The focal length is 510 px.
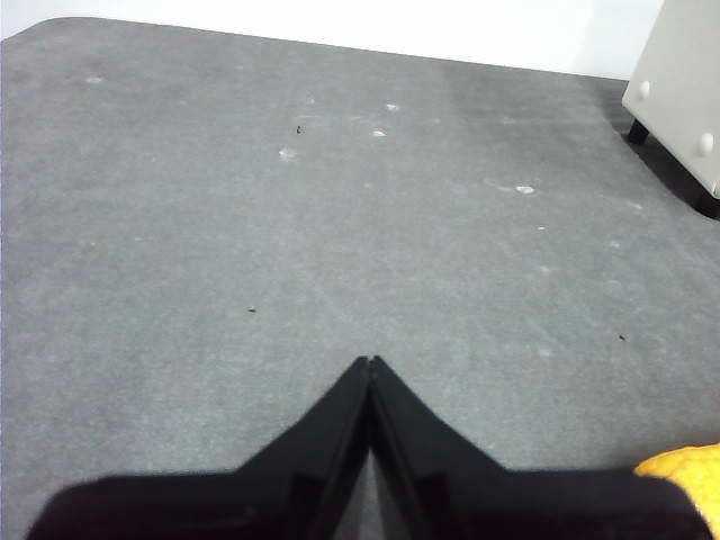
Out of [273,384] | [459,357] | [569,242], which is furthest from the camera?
[569,242]

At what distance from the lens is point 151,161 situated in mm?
406

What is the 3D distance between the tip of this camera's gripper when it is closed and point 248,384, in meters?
0.146

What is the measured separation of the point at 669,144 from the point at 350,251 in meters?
0.333

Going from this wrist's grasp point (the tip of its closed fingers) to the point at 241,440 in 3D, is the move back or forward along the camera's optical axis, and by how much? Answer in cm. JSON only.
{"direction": "forward", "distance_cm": 10.6}

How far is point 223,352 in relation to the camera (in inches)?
10.50

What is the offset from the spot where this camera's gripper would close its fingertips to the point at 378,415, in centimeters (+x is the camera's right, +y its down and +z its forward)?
(0.1, 0.0, -2.0)

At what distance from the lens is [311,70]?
613 mm

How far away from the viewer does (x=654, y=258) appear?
382 millimetres

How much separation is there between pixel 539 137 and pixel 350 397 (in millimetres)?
495

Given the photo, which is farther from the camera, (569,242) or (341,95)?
(341,95)

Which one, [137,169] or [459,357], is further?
[137,169]

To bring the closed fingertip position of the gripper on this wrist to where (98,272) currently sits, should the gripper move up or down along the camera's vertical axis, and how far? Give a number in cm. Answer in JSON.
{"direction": "up", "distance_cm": 2.8}

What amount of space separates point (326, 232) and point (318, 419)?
271 millimetres

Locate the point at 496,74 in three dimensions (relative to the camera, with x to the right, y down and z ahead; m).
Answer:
(0.171, -0.262, 0.686)

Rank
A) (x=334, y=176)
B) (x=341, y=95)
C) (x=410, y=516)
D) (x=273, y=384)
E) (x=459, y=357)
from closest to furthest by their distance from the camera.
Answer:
(x=410, y=516) < (x=273, y=384) < (x=459, y=357) < (x=334, y=176) < (x=341, y=95)

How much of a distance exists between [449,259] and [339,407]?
26.1cm

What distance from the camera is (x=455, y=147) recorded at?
49.2cm

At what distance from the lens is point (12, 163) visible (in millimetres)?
379

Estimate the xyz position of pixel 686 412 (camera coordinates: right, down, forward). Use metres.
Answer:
(0.168, 0.075, 0.271)

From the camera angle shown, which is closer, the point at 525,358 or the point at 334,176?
the point at 525,358

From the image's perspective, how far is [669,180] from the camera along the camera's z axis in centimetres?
48.7

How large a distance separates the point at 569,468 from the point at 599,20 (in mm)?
665

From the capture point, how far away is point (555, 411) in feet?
0.859

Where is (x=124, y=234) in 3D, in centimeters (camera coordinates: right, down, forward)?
(-15.8, -2.3, 33.1)

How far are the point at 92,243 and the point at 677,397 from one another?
1.158 feet

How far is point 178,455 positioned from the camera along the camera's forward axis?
22.1 cm
